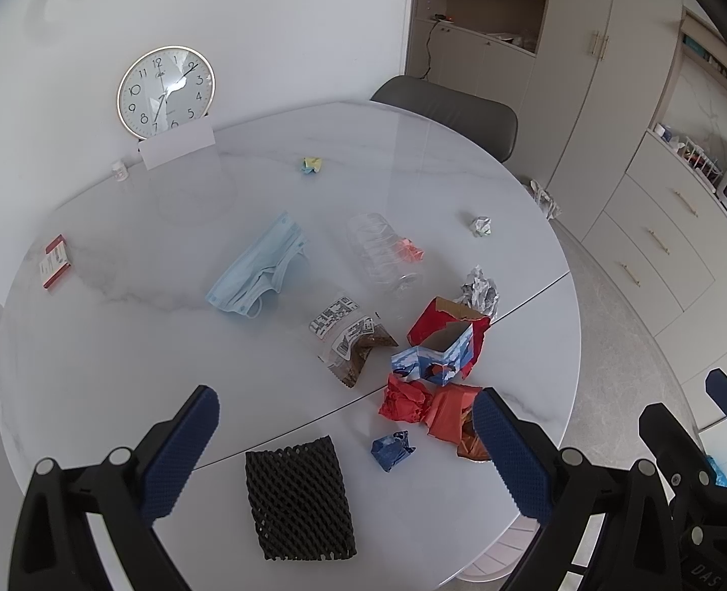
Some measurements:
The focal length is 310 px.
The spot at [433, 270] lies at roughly 457 millimeters from the camera.
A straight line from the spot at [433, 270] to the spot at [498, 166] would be 419 millimeters long.
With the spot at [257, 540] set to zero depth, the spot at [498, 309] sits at 187 millimeters.
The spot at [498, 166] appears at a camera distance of 667 millimeters.
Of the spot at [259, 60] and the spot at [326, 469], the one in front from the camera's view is the spot at [326, 469].
